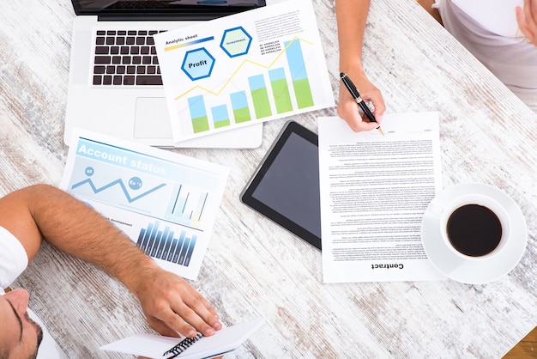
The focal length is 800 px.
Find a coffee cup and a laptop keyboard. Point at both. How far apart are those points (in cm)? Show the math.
Coffee cup: at (475, 227), depth ≈ 127.0 cm
Laptop keyboard: at (126, 58), depth ≈ 138.9 cm
Difference across the image ≈ 64.1 cm
Depth difference = 138.9 - 127.0 = 11.9 cm
Total distance = √(difference across the image² + depth difference²) = √(64.1² + 11.9²) = 65.2 cm
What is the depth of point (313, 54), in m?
1.372
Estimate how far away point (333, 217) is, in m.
1.343
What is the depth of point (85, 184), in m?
1.375
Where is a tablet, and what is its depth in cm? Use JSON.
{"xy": [290, 183], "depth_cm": 135.5}
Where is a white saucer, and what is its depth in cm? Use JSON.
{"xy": [471, 265], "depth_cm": 127.5}
